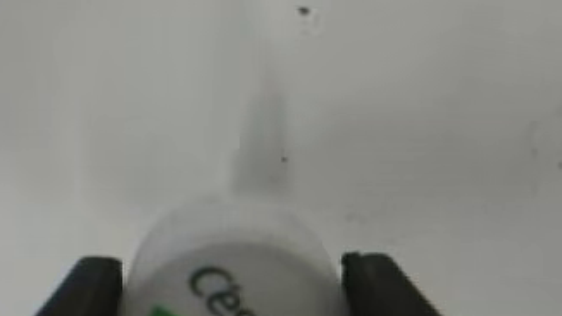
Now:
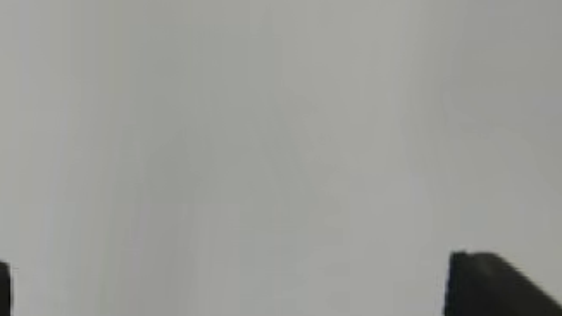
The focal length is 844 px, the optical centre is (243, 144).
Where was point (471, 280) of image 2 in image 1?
on the gripper
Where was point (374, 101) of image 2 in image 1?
out of view
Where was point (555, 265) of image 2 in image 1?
out of view
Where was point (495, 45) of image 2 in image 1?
out of view
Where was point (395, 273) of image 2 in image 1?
out of view
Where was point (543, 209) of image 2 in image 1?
out of view
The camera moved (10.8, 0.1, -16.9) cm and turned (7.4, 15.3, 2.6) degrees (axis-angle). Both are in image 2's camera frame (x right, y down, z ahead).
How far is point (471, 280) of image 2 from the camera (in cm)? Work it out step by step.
Match in image 1: it moves with the camera, so can't triangulate
Depth by eye: about 10.9 cm
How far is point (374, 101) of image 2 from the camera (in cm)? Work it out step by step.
Match in image 1: out of view, so can't triangulate
Depth by eye: about 33.9 cm
